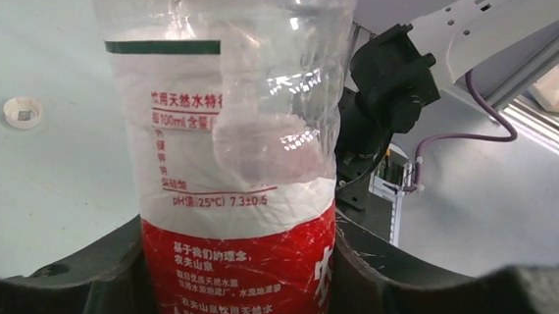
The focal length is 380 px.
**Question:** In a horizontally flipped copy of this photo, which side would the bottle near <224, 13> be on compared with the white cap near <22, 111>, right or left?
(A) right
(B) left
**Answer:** B

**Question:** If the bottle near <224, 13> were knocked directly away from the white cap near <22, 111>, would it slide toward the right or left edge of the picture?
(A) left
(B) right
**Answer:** B

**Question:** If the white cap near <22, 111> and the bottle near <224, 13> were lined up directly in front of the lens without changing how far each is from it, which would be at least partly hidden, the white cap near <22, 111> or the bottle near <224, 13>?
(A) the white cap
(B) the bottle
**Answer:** A

